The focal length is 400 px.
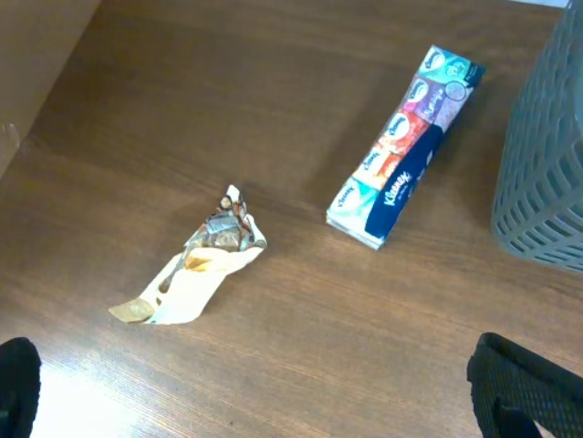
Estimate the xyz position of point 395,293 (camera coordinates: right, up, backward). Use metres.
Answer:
(0.124, -0.090, -0.480)

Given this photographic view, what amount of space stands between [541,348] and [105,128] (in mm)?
649

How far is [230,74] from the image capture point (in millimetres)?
604

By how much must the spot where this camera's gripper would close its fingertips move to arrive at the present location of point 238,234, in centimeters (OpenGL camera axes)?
(-5.5, 1.7, -35.3)

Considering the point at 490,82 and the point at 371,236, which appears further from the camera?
the point at 490,82

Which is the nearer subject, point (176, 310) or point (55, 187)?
point (176, 310)

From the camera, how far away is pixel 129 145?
22.84 inches

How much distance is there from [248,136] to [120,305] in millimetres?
288

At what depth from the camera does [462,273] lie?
481 mm

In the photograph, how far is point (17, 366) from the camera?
0.249 ft

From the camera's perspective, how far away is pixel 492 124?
0.539 metres

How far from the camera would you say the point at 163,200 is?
0.547m

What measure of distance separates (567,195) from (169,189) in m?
0.454

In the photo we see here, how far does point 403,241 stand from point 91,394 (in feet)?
1.413

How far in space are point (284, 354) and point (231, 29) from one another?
50.2 centimetres

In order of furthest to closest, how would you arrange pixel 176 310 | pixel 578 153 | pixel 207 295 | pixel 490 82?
pixel 490 82 → pixel 207 295 → pixel 176 310 → pixel 578 153

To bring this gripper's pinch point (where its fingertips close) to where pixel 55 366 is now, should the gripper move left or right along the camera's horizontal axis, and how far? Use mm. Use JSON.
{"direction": "left", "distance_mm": 47}

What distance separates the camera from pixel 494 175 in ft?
1.693

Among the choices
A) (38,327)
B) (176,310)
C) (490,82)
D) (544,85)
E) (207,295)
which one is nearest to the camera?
(544,85)

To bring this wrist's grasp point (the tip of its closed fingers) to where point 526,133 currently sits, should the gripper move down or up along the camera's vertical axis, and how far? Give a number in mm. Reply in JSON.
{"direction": "up", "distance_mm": 117}

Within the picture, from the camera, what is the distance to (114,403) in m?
0.466

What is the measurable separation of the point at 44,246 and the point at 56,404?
544 mm

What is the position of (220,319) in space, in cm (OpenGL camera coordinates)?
(-8.9, -12.5, -48.7)

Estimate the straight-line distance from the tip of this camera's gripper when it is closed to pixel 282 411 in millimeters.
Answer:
400

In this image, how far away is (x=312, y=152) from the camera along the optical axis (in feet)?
1.801

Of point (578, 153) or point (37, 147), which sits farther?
point (37, 147)

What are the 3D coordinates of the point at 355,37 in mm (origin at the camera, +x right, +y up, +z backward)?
(96, 277, -604)
